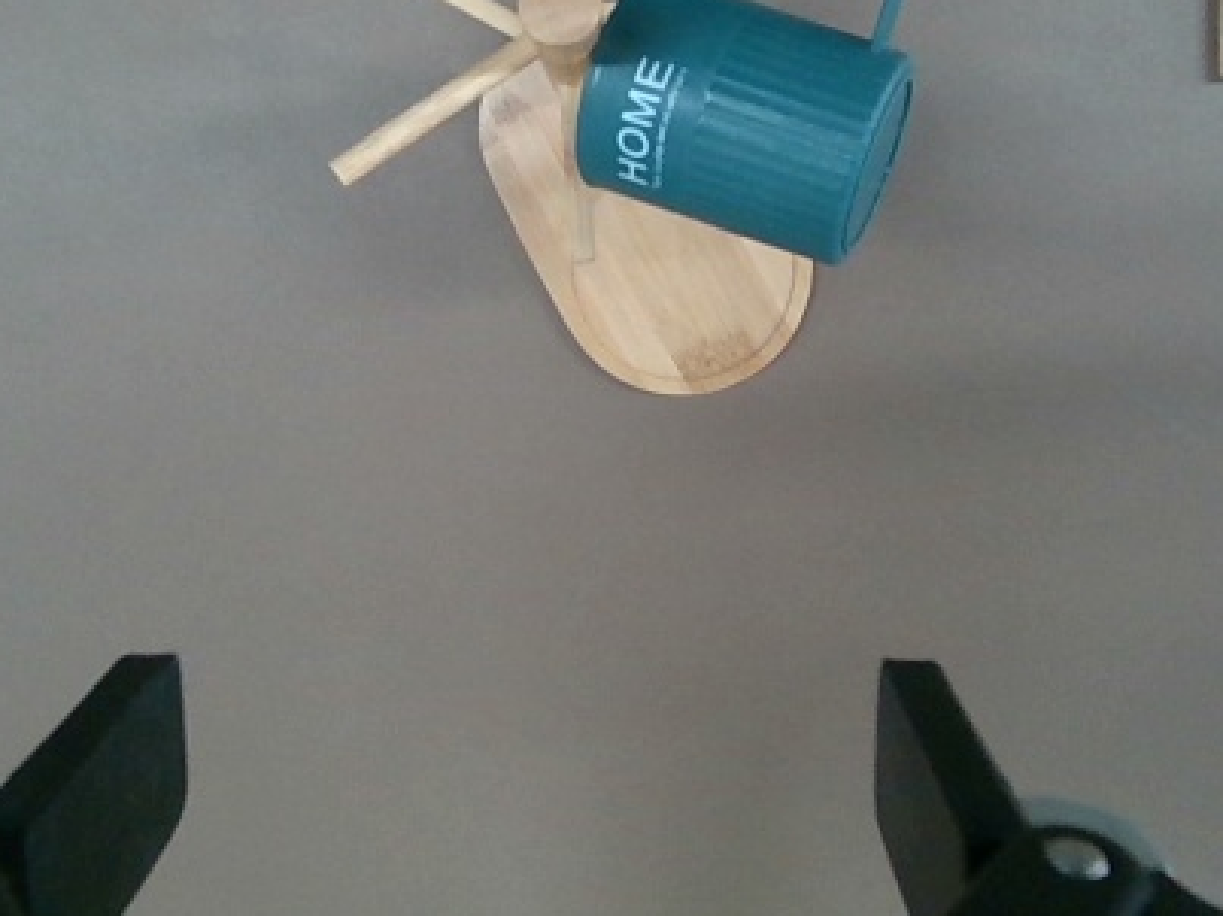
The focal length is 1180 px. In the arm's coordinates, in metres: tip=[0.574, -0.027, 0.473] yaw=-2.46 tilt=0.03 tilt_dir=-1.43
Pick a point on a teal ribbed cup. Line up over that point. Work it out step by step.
Teal ribbed cup: pixel (732, 113)
Where the gripper would land: (573, 346)
Error right in the image ≈ 0.056 m
Error up in the image ≈ 0.104 m
Image right, in the arm's axes = (cos(yaw), sin(yaw)) = (cos(-2.46), sin(-2.46)) = (-0.777, -0.630)
Image up, in the arm's axes = (-sin(yaw), cos(yaw)) = (0.630, -0.777)
Move = error right · image right + error up · image up = 0.056 · (-0.777, -0.630) + 0.104 · (0.630, -0.777) = (0.022, -0.116) m
Goal = tip + move = (0.574, -0.027) + (0.022, -0.116) = (0.596, -0.143) m
Length of the move = √(0.022² + (-0.116)²) = 0.118 m
Lined up before moving (within 0.02 m)? 0.118 ≥ 0.02, so no
